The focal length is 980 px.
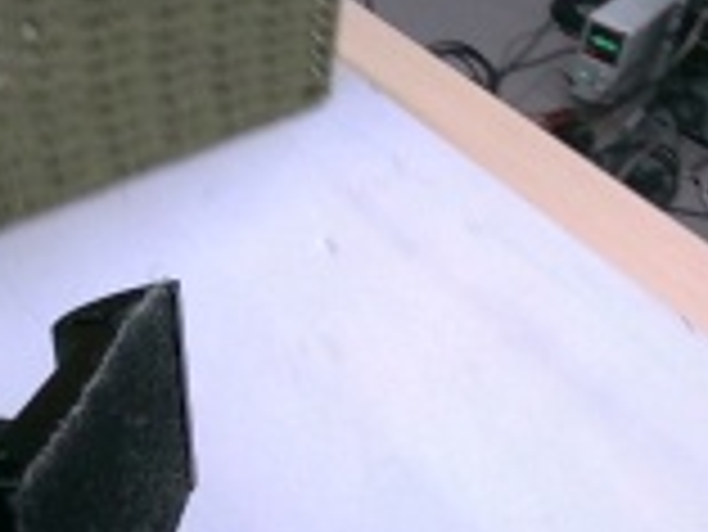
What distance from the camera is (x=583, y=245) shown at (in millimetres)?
421

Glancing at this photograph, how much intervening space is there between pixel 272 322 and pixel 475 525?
0.110 metres

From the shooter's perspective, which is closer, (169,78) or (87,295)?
(87,295)

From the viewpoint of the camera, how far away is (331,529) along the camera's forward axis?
0.306m

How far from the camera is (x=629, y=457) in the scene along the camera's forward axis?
1.106ft

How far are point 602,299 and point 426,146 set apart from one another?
118 mm

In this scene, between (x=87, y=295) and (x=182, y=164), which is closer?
(x=87, y=295)

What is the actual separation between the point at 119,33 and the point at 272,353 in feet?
0.442

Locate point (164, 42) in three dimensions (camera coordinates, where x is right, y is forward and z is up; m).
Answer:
(-0.075, 0.396, 0.088)

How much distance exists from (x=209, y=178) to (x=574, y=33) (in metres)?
1.650

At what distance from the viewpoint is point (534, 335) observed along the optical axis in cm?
37.8

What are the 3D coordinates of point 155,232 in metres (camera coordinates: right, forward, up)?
(-0.080, 0.402, 0.013)

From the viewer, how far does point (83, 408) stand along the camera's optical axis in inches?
3.00

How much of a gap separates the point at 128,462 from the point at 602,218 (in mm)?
397

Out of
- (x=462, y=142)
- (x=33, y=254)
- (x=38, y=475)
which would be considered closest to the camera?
(x=38, y=475)

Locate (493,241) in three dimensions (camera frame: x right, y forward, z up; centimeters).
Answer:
(6.0, 41.7, 1.0)

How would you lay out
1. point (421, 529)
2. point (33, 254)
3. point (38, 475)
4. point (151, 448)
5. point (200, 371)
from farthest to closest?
point (33, 254) > point (200, 371) > point (421, 529) > point (151, 448) > point (38, 475)

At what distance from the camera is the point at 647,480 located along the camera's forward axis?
13.04 inches

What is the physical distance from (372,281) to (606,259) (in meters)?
0.104

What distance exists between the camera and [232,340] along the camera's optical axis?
0.361 meters

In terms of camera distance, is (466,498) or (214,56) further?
(214,56)

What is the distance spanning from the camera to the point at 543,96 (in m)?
1.774

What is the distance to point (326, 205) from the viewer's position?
425mm
